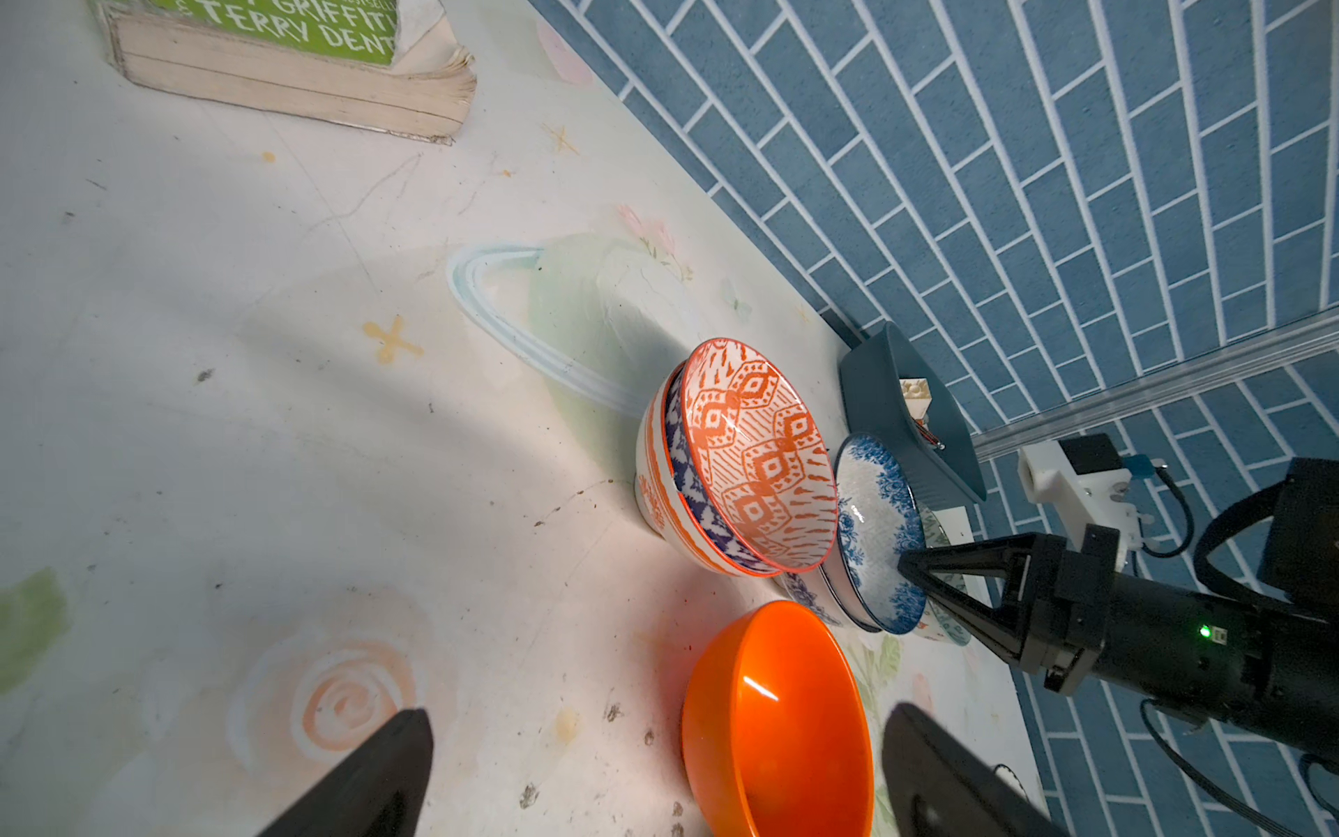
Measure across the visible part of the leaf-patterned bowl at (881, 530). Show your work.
True size: about 13.0 cm
Edge pixels: (878, 441), (884, 629)
Size in pixels = sqrt((884 - 878)^2 + (629 - 441)^2) = 188 px
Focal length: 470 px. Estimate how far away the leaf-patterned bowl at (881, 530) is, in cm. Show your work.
Depth = focal length * true size / size in pixels = 470 * 13.0 / 188 = 32.5 cm
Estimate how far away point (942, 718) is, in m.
0.449
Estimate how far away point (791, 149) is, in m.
0.481
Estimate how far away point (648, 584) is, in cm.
25.3
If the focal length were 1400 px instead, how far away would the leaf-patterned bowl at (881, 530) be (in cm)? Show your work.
Depth = focal length * true size / size in pixels = 1400 * 13.0 / 188 = 96.8 cm
